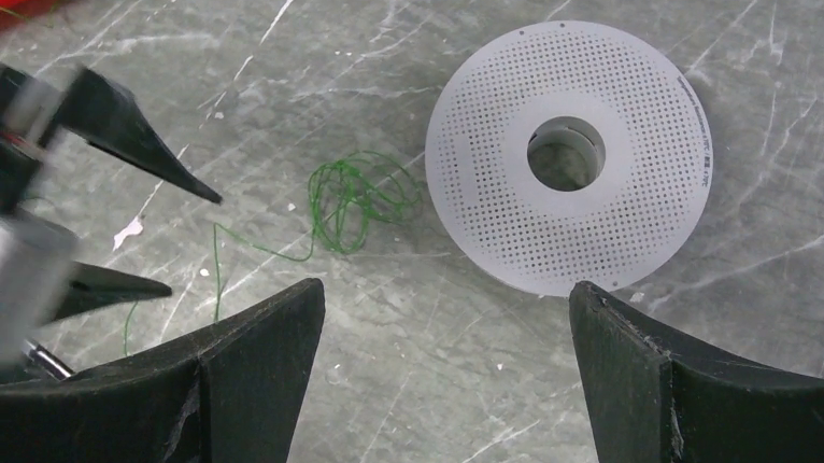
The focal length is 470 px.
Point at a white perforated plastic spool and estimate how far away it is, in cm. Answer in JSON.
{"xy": [549, 238], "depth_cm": 32.1}
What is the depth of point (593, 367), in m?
0.120
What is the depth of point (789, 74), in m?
0.390
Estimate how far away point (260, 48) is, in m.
0.428
